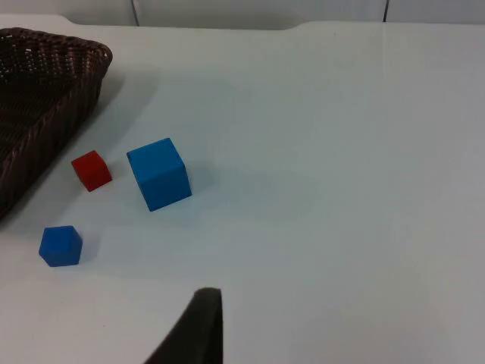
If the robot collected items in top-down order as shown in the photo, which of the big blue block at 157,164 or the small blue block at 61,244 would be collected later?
the small blue block
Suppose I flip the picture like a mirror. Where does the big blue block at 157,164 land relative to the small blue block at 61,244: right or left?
left
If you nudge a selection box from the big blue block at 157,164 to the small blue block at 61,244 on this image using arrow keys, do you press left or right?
left
